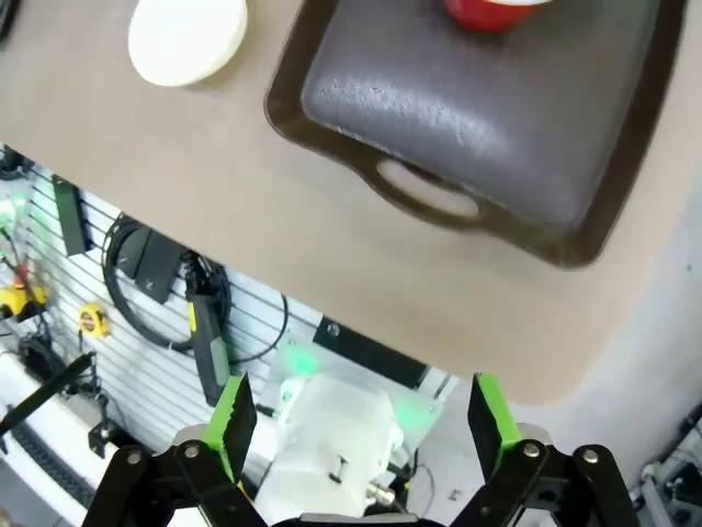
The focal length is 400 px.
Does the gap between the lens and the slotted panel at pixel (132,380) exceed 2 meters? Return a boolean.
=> False
